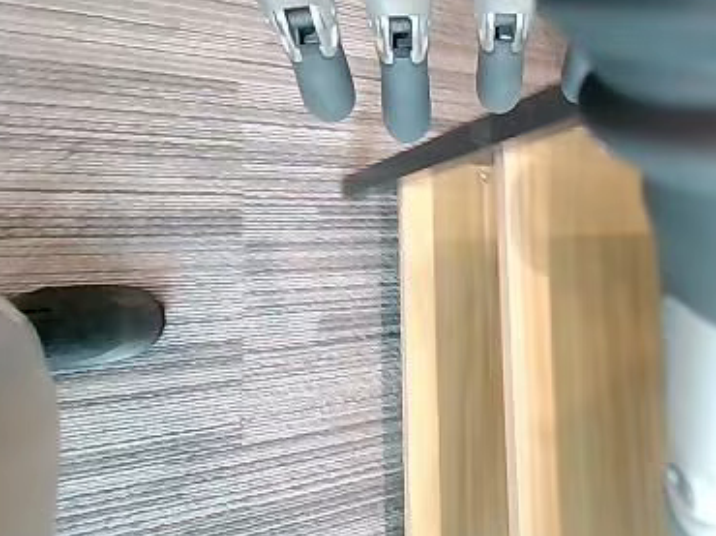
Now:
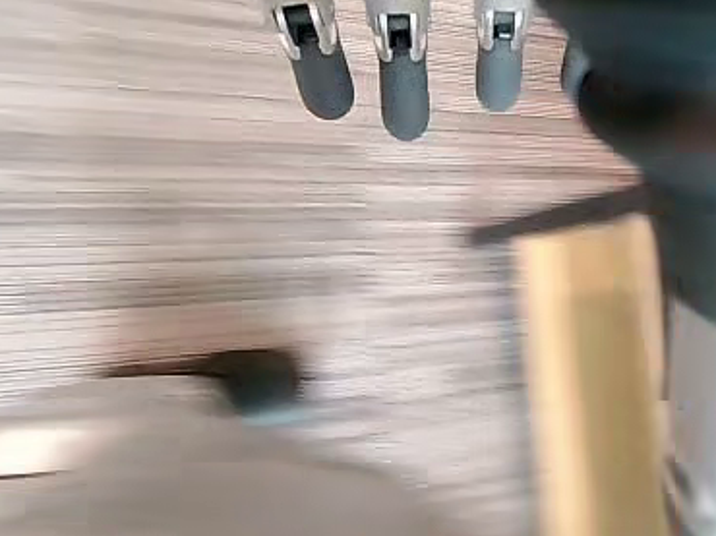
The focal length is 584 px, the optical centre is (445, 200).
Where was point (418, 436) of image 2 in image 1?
[281, 382]
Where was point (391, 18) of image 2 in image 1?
on the gripper
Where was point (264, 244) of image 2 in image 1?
[125, 175]
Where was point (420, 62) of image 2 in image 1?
on the gripper
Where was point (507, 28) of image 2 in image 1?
on the gripper
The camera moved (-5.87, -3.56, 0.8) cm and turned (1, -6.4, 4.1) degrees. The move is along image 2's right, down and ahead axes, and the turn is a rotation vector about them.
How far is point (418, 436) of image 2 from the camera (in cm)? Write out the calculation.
Same point in image 1: (281, 382)
Lens distortion: small
Corrected for the turn = (281, 382) rotated by (-1, 6.4, -4.1) degrees = (362, 398)
Shift in x = 362 − 418 = -56 px
Pixels from centre = 362 − 445 = -83 px
Depth = (focal length × move right − pixels from centre × move ahead) / shift = (584 × (-5.87) − (-83) × 0.8) / (-56) = (-3428.08 − (-66.4)) / (-56) = -3361.68 / (-56) = 60.0 cm
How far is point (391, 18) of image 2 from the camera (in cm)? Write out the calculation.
Same point in image 1: it moves with the camera, so can't triangulate
Depth ≈ 15.0 cm
